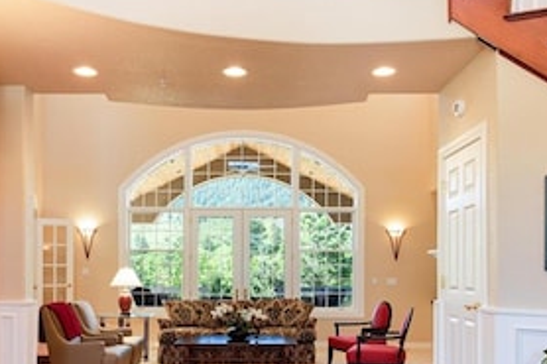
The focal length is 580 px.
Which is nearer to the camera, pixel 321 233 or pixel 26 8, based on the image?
pixel 26 8

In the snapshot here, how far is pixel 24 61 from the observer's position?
4.26 m

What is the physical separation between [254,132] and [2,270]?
6176 mm

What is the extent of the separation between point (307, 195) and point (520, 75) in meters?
6.54

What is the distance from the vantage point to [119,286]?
9.05 metres

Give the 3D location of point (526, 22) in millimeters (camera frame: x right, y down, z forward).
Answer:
(1554, -954, 3855)

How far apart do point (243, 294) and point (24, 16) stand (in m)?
6.96

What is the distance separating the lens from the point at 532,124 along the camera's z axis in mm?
3784

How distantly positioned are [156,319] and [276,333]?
3152 mm

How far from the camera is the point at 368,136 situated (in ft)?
34.0

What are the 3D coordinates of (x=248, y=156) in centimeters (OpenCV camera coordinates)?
(-46, -40, 1031)

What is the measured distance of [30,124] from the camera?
4914mm

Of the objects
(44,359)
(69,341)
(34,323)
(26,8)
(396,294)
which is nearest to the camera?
(26,8)

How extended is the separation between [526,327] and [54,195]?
8.26 meters

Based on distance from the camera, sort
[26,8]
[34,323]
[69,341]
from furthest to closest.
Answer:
[69,341], [34,323], [26,8]

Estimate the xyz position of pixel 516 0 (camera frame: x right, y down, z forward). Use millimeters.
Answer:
(1551, -1129, 4022)

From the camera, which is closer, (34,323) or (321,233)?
(34,323)

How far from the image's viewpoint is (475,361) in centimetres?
409

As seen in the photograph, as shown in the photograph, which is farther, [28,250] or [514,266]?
[28,250]

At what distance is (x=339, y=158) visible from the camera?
33.9 ft

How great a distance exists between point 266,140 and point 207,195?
142cm

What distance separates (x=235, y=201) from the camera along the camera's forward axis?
10111 millimetres

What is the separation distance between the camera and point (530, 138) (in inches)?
149
